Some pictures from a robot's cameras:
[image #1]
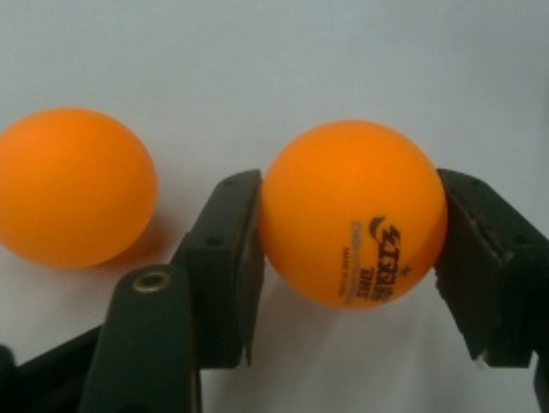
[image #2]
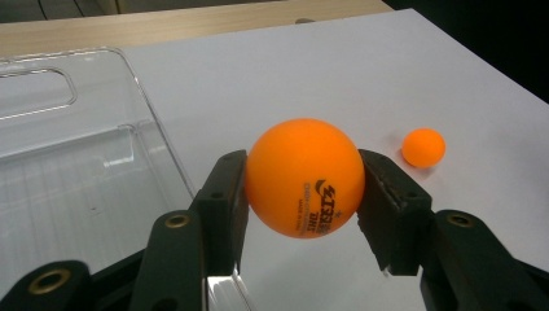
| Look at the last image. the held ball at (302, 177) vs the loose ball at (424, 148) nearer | held ball |
